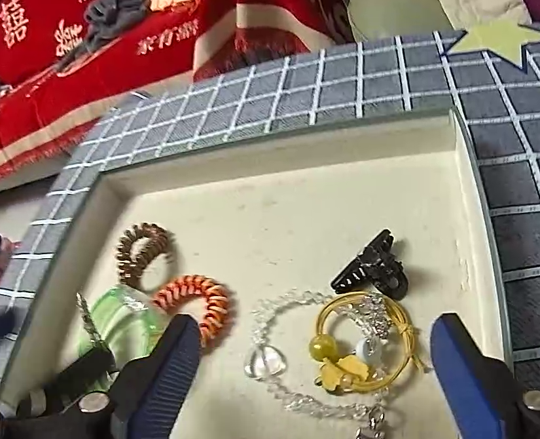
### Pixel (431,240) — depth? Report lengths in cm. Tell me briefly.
From where the picture was taken, pixel (431,240) is about 20.7 cm away.

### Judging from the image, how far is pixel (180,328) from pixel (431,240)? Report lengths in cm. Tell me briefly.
Measured in 3D, the distance from pixel (180,328) to pixel (431,240) is 15.1 cm.

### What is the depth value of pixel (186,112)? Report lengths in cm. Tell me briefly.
In this image, the depth of pixel (186,112) is roughly 41.5 cm.

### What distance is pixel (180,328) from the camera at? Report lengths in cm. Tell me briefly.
The camera is separated from pixel (180,328) by 11.0 cm.

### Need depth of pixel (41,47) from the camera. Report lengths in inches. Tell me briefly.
Seen from the camera, pixel (41,47) lies at a depth of 62.8 in.

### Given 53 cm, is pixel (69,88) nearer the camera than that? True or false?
false

